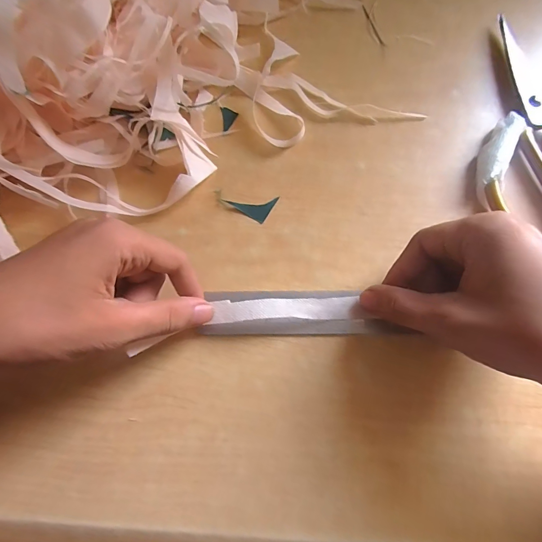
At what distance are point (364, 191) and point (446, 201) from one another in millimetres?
58

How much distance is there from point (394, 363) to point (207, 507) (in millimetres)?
144

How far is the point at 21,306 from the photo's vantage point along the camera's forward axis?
6.09 inches

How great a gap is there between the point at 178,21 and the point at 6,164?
0.519 ft

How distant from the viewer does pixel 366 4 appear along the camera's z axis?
0.305 meters

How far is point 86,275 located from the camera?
6.64 inches

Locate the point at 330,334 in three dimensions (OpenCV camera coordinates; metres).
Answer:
(0.040, 0.042, 0.236)

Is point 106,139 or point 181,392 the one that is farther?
point 106,139

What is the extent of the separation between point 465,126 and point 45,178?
311mm

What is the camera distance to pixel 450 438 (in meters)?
0.217

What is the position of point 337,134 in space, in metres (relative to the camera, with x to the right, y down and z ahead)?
(0.052, -0.106, 0.274)

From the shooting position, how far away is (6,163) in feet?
0.723

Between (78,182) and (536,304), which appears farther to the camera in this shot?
(78,182)

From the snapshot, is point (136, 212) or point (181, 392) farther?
point (136, 212)

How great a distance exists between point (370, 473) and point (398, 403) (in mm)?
45

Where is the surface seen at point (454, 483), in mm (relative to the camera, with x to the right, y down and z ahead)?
(110, 127, 212)

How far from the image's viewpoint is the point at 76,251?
0.558 ft

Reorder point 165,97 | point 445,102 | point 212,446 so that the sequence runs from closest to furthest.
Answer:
point 212,446
point 165,97
point 445,102

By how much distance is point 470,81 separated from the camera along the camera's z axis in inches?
11.03

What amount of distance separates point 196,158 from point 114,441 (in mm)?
198

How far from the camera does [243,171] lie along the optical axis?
0.879ft

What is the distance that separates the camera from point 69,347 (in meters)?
0.163

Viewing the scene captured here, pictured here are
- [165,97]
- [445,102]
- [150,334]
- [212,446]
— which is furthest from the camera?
[445,102]
